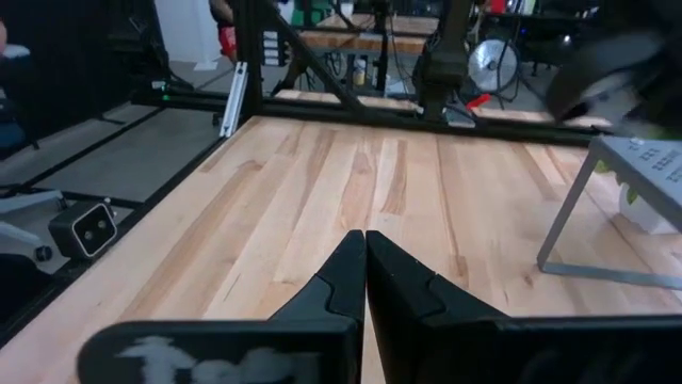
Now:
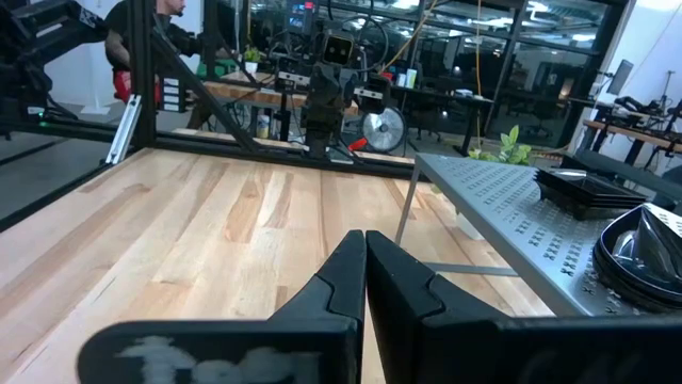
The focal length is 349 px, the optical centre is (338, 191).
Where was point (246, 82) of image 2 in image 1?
[344, 28]
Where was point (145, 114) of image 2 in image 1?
[252, 82]
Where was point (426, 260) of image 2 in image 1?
[582, 264]
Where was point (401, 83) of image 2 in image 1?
[515, 8]
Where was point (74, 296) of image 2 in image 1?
[205, 295]
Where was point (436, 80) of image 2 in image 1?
[561, 0]
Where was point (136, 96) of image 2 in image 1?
[243, 63]
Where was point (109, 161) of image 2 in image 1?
[222, 134]
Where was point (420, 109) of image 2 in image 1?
[538, 38]
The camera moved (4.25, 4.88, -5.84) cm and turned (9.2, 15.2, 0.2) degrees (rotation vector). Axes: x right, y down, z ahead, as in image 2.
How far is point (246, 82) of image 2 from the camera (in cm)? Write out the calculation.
Match in image 1: (344, 28)
Lens distortion: small
Without the rotation = (344, 28) rotated by (-9.2, -15.2, -0.2) degrees = (251, 89)
Disparity in y = 89 - 82 = 7 px, too small to triangulate
Estimated depth ~ 192.9 cm
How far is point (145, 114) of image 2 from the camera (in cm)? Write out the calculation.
Match in image 1: (252, 82)
Lens distortion: small
Without the rotation = (252, 82) rotated by (-9.2, -15.2, -0.2) degrees = (149, 134)
Disparity in y = 134 - 114 = 20 px
Pixels from centre = 134 - 191 = -57 px
Depth = (focal length * move down - pixels from centre * move ahead) / disparity = (349 * 4.88 - (-57) * (-5.84)) / 20 = (1703.12 - 332.88) / 20 = 1370.24 / 20 = 68.5 cm
